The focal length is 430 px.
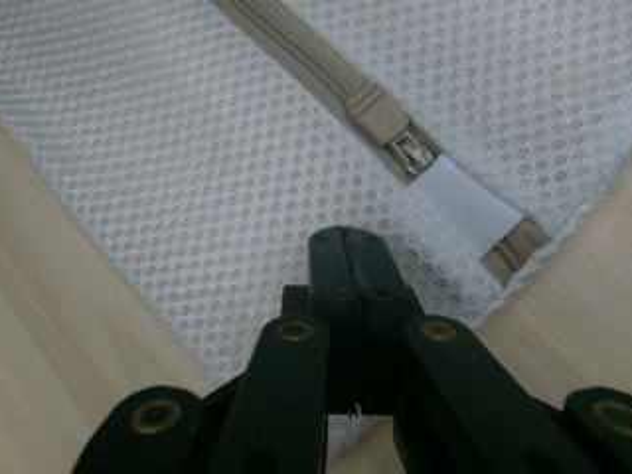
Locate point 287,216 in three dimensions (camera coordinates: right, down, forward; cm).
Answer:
(-0.8, -0.6, 11.7)

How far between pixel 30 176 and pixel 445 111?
126 millimetres

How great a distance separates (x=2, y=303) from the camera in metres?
0.128

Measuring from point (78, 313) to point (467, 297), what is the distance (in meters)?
0.108

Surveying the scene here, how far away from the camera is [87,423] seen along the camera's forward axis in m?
0.120

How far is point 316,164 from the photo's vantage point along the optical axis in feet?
0.384

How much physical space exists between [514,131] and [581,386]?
64 mm

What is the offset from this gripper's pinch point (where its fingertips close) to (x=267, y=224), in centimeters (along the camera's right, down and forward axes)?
(-1.9, -1.0, 0.6)

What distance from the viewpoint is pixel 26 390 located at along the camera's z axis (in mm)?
124

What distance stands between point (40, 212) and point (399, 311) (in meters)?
0.118

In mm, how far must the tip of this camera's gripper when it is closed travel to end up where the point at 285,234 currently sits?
16

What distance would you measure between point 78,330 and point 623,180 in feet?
0.499

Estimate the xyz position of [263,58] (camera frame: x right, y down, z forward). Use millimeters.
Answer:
(-15, -52, 124)

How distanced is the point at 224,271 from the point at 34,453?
3.03 inches

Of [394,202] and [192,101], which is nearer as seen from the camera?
[394,202]

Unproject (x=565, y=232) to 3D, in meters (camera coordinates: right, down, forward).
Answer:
(0.061, -0.001, 0.107)

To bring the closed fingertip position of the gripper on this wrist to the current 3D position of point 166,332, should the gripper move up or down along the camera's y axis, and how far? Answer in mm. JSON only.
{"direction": "down", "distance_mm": 20}

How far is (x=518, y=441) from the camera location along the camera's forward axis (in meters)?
0.045

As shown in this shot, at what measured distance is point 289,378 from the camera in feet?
0.177

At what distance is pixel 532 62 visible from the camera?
0.112m

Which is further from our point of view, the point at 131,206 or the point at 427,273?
the point at 131,206

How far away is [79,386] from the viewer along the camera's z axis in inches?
4.77

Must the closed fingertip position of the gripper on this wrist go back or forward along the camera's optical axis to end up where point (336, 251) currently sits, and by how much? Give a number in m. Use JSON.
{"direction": "back", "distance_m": 0.027}

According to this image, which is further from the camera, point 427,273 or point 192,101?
point 192,101

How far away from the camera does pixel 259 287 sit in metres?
0.114
